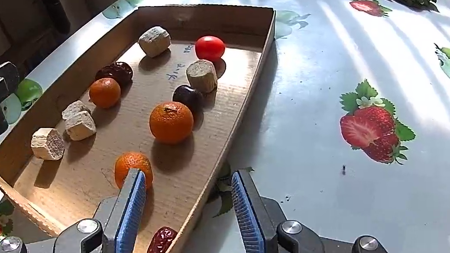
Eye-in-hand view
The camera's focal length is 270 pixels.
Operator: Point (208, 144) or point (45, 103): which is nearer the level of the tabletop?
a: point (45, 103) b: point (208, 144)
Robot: b
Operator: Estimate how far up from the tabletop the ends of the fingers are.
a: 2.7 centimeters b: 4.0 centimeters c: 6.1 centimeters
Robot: c
